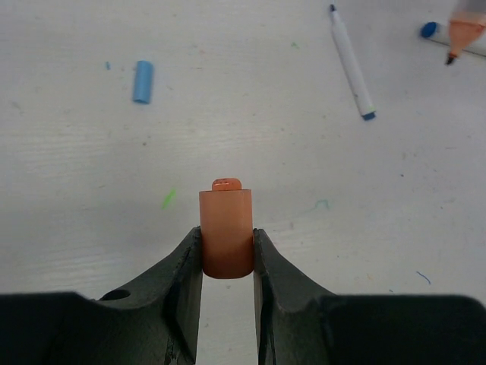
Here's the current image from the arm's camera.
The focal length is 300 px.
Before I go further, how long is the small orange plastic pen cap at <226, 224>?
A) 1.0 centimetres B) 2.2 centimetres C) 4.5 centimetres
C)
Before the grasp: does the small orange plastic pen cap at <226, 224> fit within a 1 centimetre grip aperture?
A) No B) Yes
A)
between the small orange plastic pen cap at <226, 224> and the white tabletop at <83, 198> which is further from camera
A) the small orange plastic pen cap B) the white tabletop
B)
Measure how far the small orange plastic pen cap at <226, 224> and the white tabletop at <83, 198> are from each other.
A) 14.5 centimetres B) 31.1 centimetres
A)
